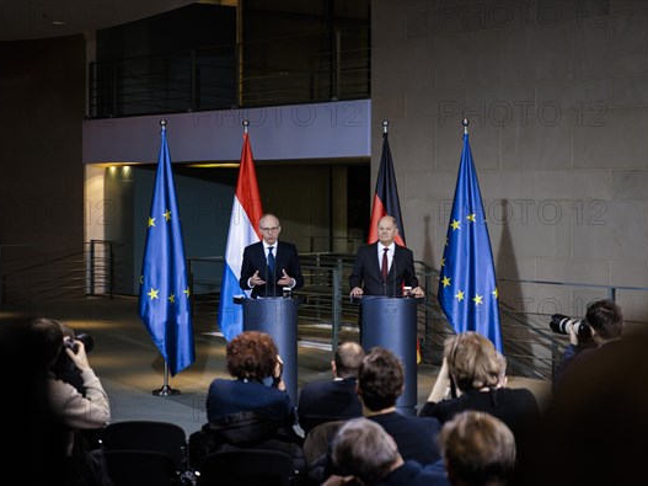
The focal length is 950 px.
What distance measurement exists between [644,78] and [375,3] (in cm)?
334

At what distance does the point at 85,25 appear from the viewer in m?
11.5

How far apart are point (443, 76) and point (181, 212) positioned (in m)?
6.93

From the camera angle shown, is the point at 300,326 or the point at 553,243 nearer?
the point at 553,243

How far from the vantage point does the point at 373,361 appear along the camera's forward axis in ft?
11.4

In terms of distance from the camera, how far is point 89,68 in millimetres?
15428

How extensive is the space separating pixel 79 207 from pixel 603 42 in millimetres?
9722

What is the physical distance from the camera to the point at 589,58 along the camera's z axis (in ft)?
28.9

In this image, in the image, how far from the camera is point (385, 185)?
8530 mm

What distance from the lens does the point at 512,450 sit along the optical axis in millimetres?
1615

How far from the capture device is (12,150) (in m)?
14.9

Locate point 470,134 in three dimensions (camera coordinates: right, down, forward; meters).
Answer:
(1.49, -1.11, 9.74)

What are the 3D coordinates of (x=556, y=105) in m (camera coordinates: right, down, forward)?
(2.21, -1.31, 9.06)

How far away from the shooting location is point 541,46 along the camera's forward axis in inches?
361

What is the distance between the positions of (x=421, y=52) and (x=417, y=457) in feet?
24.8

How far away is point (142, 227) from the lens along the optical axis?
1575cm

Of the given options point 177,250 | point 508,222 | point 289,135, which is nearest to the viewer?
point 177,250

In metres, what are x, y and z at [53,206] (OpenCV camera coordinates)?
(-4.41, -0.60, 15.47)

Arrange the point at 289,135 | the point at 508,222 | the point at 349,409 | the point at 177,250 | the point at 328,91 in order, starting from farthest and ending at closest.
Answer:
the point at 328,91 > the point at 289,135 > the point at 508,222 > the point at 177,250 > the point at 349,409

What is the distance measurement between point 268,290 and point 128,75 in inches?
373

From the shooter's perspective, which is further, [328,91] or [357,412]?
[328,91]

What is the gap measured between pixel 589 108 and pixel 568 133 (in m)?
0.31

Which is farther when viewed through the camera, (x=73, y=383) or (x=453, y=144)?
(x=453, y=144)
